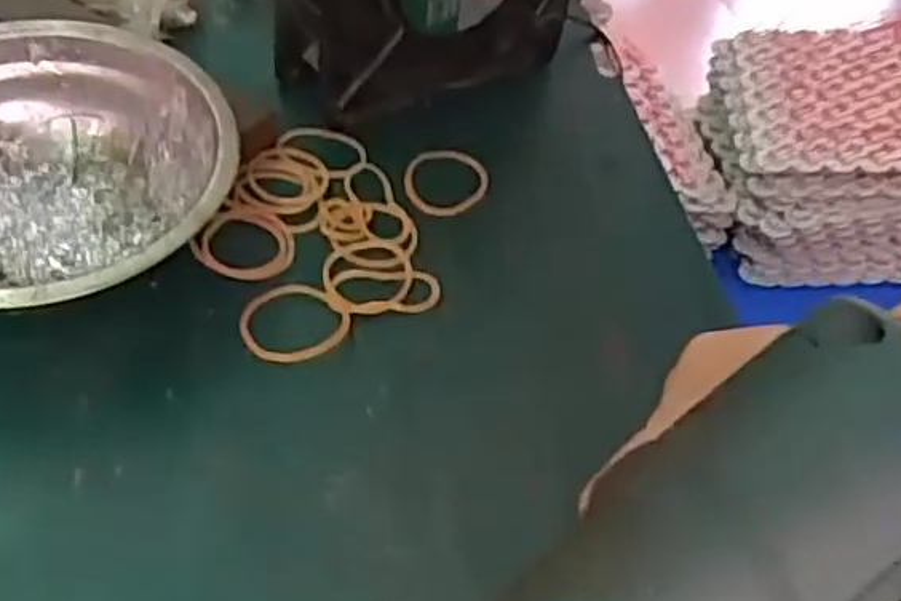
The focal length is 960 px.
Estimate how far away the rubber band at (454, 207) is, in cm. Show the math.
Edge pixels: (402, 184), (490, 184)
Real span ≈ 3.3 cm
Span in the image = 490 - 402 = 88 px
Depth = focal length * real span / span in the image = 960 * 3.3 / 88 = 36.0 cm
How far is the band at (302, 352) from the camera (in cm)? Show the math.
Edge pixels: (238, 324), (352, 324)
Real span ≈ 3.6 cm
Span in the image = 352 - 238 = 114 px
Depth = focal length * real span / span in the image = 960 * 3.6 / 114 = 30.3 cm
